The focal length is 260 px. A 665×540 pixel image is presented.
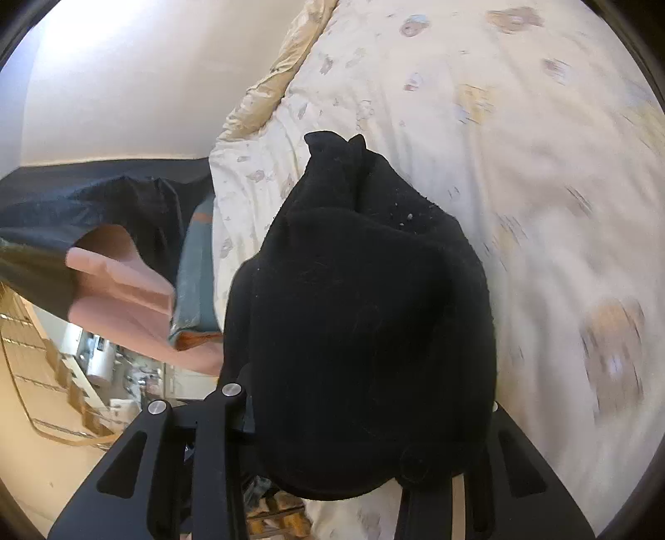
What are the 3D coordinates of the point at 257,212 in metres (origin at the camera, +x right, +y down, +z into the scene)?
(-0.161, -0.150, 0.603)

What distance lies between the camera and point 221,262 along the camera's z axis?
59.7 cm

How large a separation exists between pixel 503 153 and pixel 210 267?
67.3cm

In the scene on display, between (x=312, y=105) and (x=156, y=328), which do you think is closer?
(x=312, y=105)

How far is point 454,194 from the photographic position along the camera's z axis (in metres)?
0.171

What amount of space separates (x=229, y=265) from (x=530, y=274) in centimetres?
56.7

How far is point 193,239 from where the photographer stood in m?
0.703

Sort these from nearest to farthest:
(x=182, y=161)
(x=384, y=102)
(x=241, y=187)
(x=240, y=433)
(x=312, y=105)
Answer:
(x=240, y=433) → (x=384, y=102) → (x=312, y=105) → (x=241, y=187) → (x=182, y=161)

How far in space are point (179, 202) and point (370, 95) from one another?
826 mm

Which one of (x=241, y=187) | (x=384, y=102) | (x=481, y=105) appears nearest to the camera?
(x=481, y=105)

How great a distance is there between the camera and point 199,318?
52.5 cm

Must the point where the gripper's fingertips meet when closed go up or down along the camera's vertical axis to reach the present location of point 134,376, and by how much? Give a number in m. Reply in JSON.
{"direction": "down", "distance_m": 1.087}

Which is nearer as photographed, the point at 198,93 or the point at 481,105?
the point at 481,105

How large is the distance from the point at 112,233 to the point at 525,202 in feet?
3.246

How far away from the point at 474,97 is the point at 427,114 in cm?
5.6

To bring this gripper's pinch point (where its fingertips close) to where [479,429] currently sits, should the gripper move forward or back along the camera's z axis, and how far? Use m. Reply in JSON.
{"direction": "back", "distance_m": 0.072}

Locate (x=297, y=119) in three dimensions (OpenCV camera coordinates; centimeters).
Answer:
(-5.9, -36.7, 52.4)

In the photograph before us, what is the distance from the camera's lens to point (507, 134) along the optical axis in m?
0.125

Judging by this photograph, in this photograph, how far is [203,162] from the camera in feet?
3.397

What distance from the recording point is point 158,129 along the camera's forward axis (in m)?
1.120

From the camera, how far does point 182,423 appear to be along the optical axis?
6.3 centimetres

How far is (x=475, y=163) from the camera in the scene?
153 millimetres

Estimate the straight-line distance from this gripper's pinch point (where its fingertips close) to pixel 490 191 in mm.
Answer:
150

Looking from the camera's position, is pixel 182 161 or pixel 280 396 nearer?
pixel 280 396

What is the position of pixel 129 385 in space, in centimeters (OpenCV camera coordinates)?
(-204.4, 119.1, 193.2)

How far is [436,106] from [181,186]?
0.953 metres

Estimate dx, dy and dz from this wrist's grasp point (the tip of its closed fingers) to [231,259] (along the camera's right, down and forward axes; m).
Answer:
(-0.214, -0.070, 0.441)
